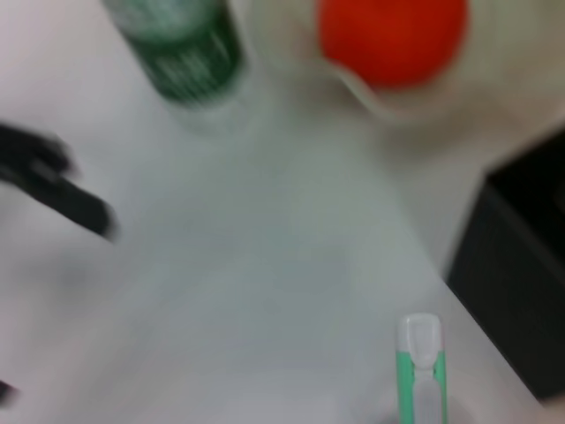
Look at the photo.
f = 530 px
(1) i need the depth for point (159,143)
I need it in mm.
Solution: 321 millimeters
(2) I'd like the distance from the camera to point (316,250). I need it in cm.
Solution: 28.6 centimeters
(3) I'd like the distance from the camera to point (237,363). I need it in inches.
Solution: 10.6 inches
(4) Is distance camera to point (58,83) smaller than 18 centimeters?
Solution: no
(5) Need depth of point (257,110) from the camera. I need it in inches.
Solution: 12.7 inches
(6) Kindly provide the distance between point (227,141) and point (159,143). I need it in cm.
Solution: 4.1 centimeters
